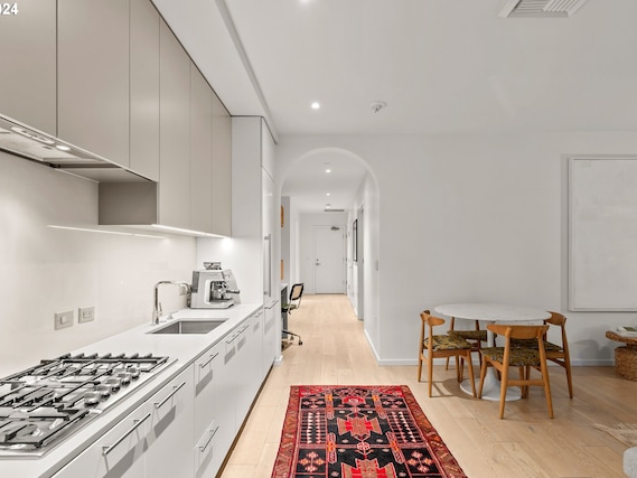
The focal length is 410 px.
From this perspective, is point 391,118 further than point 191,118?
Yes

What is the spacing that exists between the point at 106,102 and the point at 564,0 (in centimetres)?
238

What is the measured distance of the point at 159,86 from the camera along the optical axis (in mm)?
2233

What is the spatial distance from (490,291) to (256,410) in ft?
9.90

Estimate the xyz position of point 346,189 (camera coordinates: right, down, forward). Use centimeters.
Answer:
(59, -104, 861)

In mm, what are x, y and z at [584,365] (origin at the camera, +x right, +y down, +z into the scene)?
(3122, 1481, 4737)

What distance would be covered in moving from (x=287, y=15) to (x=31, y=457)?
2.40m

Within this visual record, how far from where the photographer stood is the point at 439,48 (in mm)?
2823

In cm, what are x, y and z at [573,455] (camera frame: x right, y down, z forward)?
(168, 142, 267)

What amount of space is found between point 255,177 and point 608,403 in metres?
3.84

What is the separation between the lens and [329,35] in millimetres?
2661

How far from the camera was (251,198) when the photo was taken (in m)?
4.03

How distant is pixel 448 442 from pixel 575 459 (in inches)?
31.1

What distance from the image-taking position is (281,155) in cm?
496

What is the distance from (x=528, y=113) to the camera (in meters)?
4.18

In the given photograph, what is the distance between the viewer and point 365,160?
4.90 metres

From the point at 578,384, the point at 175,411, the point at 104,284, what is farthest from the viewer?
the point at 578,384

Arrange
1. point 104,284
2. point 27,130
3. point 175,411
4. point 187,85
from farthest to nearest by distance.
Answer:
point 187,85 > point 104,284 > point 175,411 > point 27,130

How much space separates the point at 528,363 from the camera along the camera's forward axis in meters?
3.34

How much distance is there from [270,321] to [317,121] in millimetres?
2211

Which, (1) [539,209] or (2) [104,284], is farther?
(1) [539,209]

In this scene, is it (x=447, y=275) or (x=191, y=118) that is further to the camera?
(x=447, y=275)

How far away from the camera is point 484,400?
3.68 m
